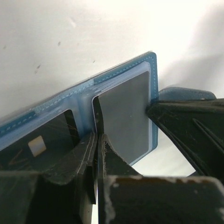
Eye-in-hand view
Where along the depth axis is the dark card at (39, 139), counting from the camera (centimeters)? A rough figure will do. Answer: Roughly 12 cm.
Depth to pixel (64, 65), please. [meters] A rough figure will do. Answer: Depth: 0.12 m.
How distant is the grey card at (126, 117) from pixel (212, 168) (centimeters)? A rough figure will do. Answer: Looks like 7 cm.
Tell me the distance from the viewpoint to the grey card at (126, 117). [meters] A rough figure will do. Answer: 0.16 m, roughly.
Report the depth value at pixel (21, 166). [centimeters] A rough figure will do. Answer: 12 cm, roughly.
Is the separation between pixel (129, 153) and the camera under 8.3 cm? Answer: No
